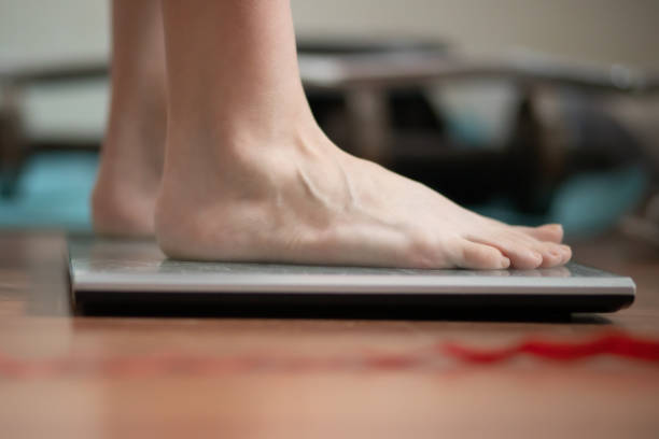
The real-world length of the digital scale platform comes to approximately 31.0 centimetres.
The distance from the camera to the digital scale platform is 70.3 centimetres.
